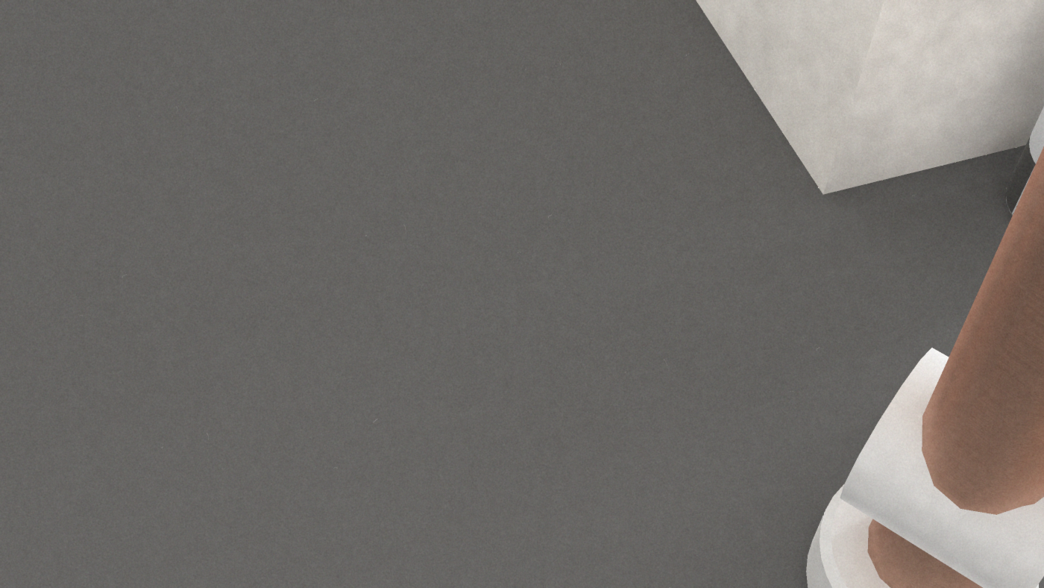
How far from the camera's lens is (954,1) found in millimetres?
648

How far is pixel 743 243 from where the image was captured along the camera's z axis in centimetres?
71.0

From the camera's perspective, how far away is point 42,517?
59.3 cm

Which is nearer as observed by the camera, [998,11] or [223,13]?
[998,11]

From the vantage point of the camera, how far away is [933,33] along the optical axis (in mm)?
661

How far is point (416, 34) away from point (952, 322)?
348 millimetres

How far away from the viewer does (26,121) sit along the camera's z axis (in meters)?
0.744

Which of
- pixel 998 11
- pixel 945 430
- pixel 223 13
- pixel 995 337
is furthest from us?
pixel 223 13

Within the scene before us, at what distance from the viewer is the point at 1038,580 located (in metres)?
0.477

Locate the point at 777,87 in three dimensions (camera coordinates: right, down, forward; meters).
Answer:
(0.143, -0.115, 0.755)

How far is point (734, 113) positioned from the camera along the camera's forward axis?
0.771 m

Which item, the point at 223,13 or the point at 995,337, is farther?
the point at 223,13

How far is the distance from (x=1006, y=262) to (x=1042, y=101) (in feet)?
1.271

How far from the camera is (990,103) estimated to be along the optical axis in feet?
2.368

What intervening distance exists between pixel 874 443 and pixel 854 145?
255 mm

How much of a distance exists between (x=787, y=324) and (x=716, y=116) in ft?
0.494

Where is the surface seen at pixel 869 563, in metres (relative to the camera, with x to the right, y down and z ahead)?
(0.143, 0.111, 0.556)

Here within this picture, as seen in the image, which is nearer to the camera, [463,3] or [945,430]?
[945,430]

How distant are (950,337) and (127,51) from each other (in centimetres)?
48.3

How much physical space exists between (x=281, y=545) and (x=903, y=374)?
308 mm

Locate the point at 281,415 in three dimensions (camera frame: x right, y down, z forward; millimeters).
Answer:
(-112, 57, 631)

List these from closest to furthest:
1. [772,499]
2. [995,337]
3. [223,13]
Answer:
1. [995,337]
2. [772,499]
3. [223,13]

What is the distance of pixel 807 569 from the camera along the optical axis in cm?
58.5
